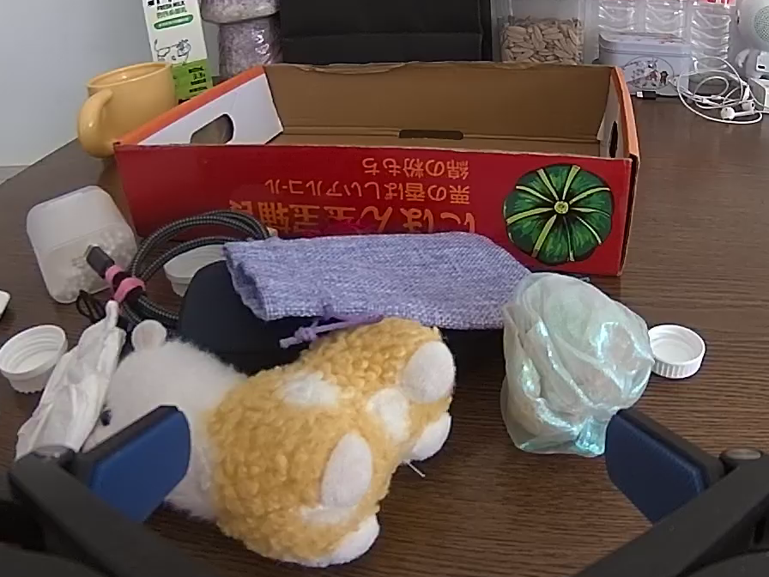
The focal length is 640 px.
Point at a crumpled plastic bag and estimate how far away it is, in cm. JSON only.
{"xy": [571, 364], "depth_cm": 21.3}
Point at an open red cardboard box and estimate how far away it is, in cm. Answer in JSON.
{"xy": [373, 201], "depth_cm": 35.6}
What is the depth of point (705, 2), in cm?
67.0
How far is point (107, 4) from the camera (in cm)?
91.9
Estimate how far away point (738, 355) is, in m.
0.275
